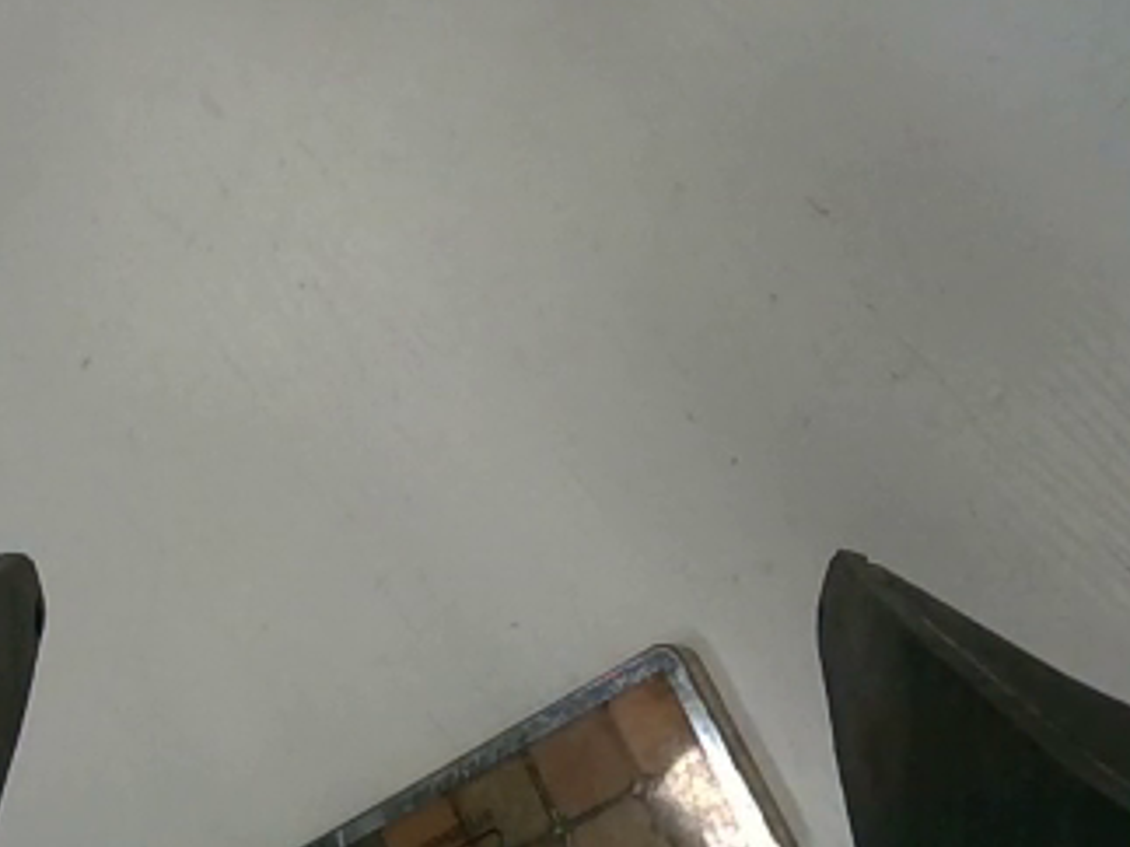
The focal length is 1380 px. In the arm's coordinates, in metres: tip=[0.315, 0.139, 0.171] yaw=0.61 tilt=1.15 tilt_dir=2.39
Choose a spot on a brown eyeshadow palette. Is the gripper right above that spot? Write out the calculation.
Brown eyeshadow palette: at (610, 820)
Going straight down, the gripper lands at: (762, 665)
Error right in the image ≈ -0.033 m
Error up in the image ≈ -0.032 m
Image right, in the arm's axes = (cos(yaw), sin(yaw)) = (cos(0.61), sin(0.61)) = (0.820, 0.573)
Image up, in the arm's axes = (-sin(yaw), cos(yaw)) = (-0.573, 0.820)
Move = error right × image right + error up × image up = -0.033 × (0.820, 0.573) + (-0.032) × (-0.573, 0.820) = (-0.009, -0.045) m
Target = tip + move = (0.315, 0.139) + (-0.009, -0.045) = (0.306, 0.094) m
Distance to move = √((-0.009)² + (-0.045)²) = 0.046 m
Lined up (within 0.02 m)? 0.046 ≥ 0.02, so no
